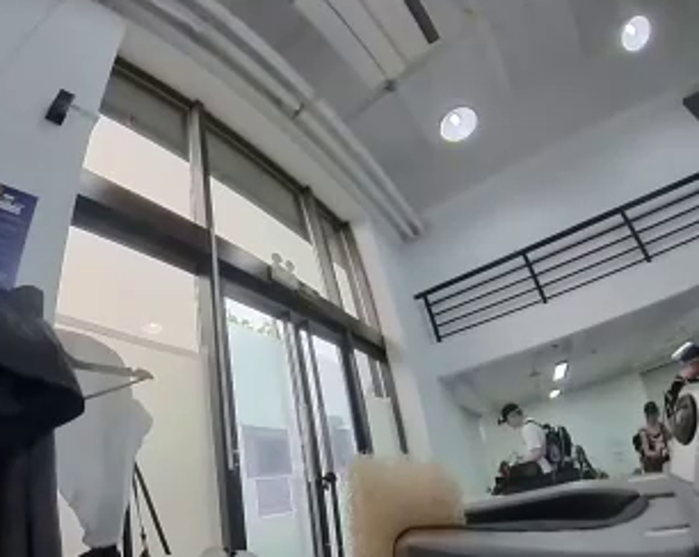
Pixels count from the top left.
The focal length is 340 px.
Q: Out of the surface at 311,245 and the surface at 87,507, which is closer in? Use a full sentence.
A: Of the surface at 311,245 and the surface at 87,507, the lower depth value goes to the surface at 87,507.
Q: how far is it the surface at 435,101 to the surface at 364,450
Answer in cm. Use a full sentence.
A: The actual distance between the surface at 435,101 and the surface at 364,450 is close to 493 centimetres.
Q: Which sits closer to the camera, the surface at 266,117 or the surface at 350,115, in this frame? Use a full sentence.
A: Of the surface at 266,117 and the surface at 350,115, nearest the camera position is the surface at 266,117.
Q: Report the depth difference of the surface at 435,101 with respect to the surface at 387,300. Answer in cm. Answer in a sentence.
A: The depth of the surface at 435,101 minus the depth of the surface at 387,300 comes out to 75 centimetres.
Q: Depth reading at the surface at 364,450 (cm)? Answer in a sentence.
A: The camera's distance to the surface at 364,450 comes out to 280 centimetres.
